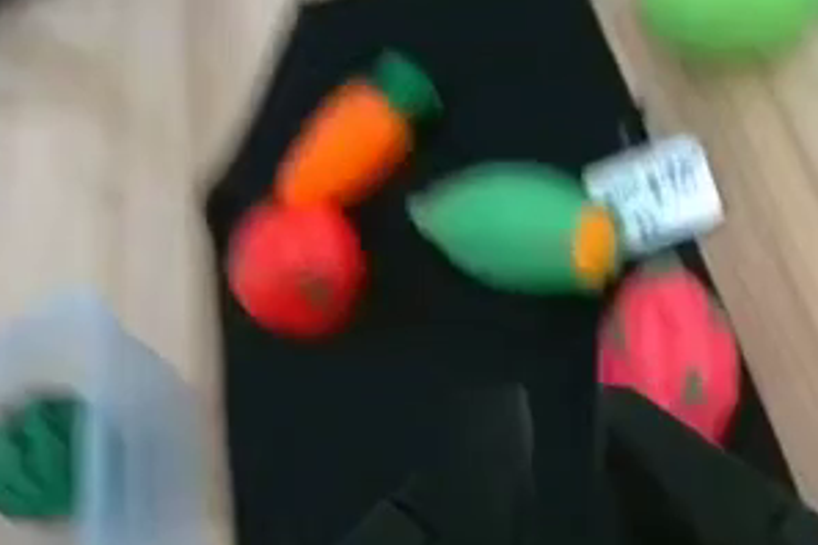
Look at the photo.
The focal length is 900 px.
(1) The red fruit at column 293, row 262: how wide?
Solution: 60 mm.
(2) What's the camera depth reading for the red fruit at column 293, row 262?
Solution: 386 mm.
